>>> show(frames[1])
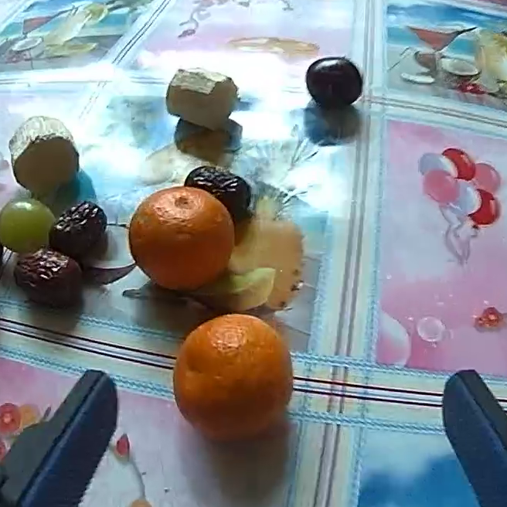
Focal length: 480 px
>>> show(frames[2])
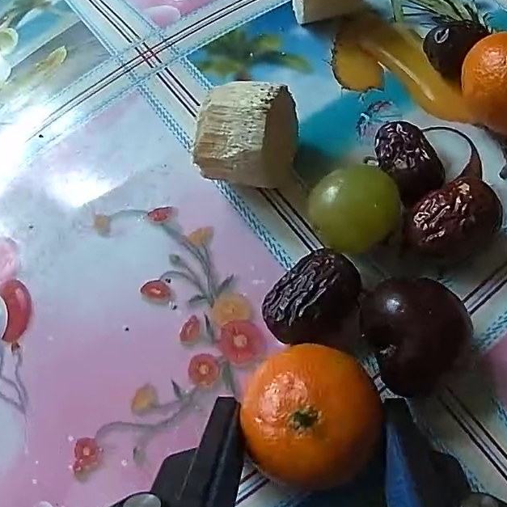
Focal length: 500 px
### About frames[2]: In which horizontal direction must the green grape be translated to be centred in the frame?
Left.

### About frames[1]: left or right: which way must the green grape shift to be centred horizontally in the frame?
Right.

